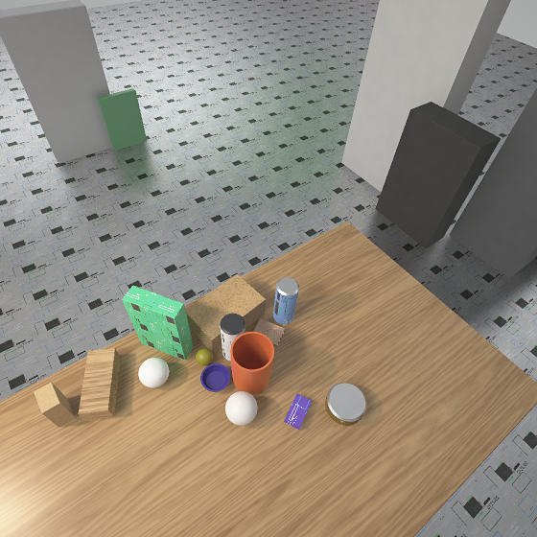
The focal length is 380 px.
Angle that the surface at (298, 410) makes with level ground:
0°
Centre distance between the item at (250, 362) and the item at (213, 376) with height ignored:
0.081 m
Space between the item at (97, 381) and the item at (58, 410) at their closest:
0.021 m
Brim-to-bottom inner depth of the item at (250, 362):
0.121 m
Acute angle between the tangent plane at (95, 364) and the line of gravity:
90°
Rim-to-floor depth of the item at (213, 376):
0.016 m
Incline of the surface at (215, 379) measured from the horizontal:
0°
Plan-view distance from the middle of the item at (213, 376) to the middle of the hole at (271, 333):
0.173 m
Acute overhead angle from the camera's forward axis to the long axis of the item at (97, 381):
12°
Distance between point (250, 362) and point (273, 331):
0.101 m
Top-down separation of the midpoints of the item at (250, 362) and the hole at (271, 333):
0.116 m
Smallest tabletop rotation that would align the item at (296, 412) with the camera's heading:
24°
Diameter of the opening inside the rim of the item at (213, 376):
0.058 m
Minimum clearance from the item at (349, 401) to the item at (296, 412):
0.031 m
